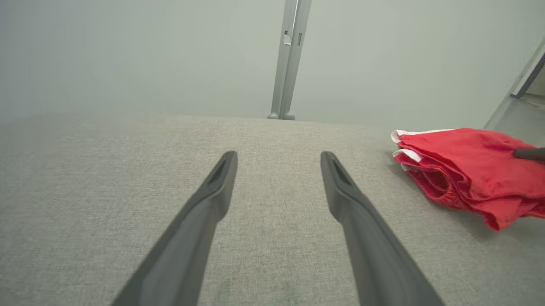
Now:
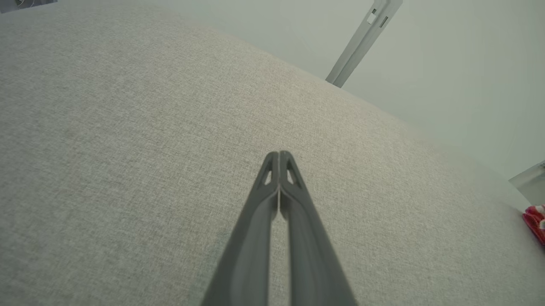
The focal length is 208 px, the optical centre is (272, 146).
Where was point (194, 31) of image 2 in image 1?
[93, 132]
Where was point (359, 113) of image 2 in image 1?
[297, 146]
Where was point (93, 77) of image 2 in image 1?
out of view
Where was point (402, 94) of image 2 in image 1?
[348, 94]
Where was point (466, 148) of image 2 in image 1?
[431, 116]
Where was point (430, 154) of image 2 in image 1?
[387, 157]
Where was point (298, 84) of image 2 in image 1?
[220, 144]
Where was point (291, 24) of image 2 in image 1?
[215, 73]
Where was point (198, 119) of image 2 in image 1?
[80, 260]
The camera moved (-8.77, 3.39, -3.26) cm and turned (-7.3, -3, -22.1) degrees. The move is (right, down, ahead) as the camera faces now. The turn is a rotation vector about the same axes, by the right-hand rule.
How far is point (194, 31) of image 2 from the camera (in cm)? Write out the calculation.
In image 1: (93, 132)
Lens distortion: too large to triangulate
Depth ≈ 33.0 cm
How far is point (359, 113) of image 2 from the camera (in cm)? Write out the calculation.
In image 1: (297, 146)
Lens distortion: small
Without the rotation = (297, 146) rotated by (7.3, 3, 22.1) degrees = (311, 132)
Parallax in x = 311 − 359 = -48 px
Pixels from centre = 311 − 272 = 39 px
Depth = (focal length × move right − pixels from centre × move ahead) ÷ parallax = (208 × (-8.77) − 39 × (-3.26)) ÷ (-48) = (-1824.16 − (-127.14)) ÷ (-48) = -1697.02 ÷ (-48) = 35.4 cm
